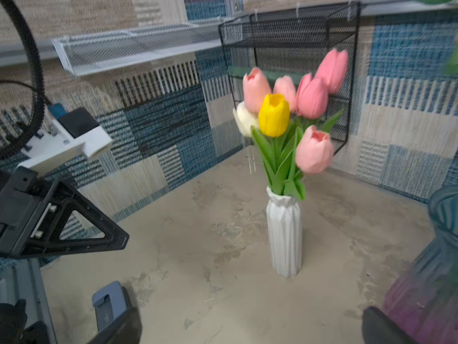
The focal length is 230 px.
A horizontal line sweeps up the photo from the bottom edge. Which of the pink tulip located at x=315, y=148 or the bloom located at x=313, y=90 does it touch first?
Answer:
The pink tulip.
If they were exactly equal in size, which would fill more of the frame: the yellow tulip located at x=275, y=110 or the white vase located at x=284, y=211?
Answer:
The yellow tulip.
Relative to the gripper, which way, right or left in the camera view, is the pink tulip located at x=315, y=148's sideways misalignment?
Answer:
Right.
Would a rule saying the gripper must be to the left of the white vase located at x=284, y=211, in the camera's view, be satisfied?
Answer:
Yes.
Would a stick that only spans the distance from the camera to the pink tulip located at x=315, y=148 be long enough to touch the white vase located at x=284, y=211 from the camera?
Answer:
No.
